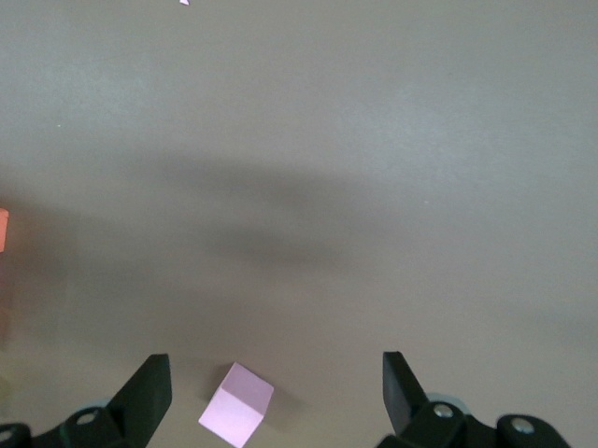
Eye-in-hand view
How far left or right, up or down, and forward or back must the fingertips move to reach the pink block at (235, 416)? In cm, please. Answer: 7 cm left; 20 cm down; 25 cm forward.
